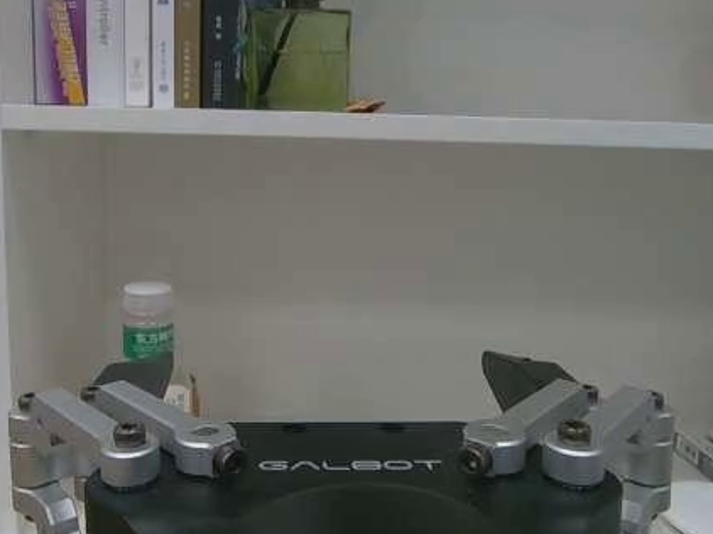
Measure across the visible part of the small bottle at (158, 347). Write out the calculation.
Real size ≈ 4.1 cm
Opposite edges: (126, 355), (177, 344)
Apparent size = √((177 - 126)² + (355 - 344)²) = 52 px
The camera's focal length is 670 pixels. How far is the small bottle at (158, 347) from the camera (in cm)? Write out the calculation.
Distance = focal length · real size / apparent size = 670 · 4.1 / 52 = 52.8 cm
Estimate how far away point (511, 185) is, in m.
0.71
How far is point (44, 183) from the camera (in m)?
0.56
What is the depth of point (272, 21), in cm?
57.6
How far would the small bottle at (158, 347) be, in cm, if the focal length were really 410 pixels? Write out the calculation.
Distance = focal length · real size / apparent size = 410 · 4.1 / 52 = 32.3 cm
